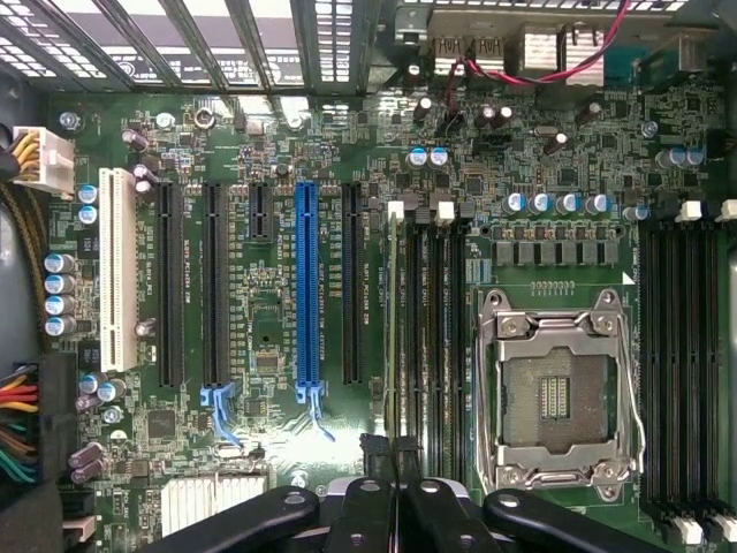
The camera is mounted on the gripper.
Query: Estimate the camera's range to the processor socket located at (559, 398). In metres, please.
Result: It's roughly 0.216 metres from the lens.
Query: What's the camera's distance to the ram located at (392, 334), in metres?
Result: The depth is 0.209 metres.
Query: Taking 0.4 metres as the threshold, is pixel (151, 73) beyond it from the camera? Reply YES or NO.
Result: NO
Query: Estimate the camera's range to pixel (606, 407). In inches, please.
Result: Roughly 8.6 inches.
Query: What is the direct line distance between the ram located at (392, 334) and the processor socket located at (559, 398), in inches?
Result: Straight line: 3.4 inches.
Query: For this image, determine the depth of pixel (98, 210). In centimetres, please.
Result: Looks like 19.9 centimetres.
